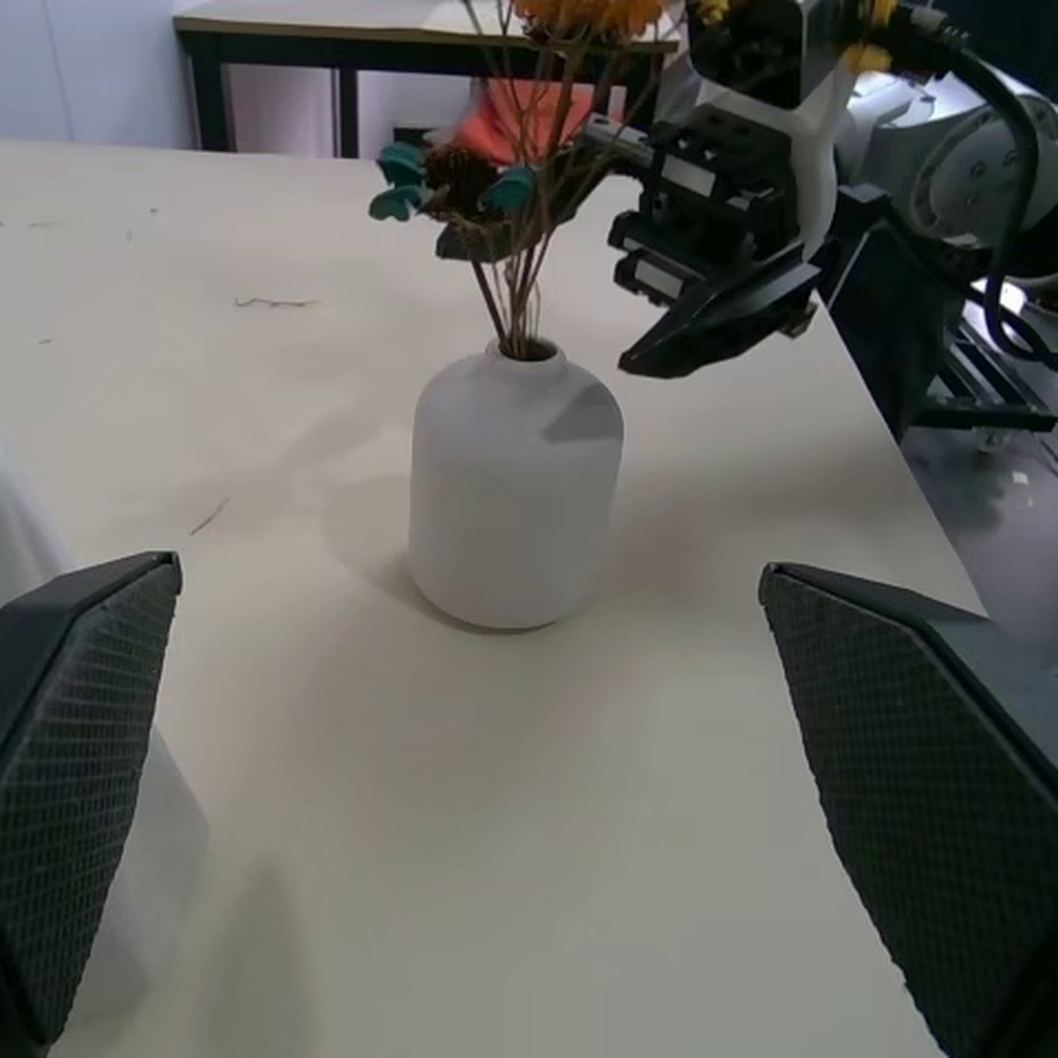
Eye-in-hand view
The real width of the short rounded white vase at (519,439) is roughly 0.067 metres.
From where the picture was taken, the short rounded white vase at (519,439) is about 0.268 metres away.
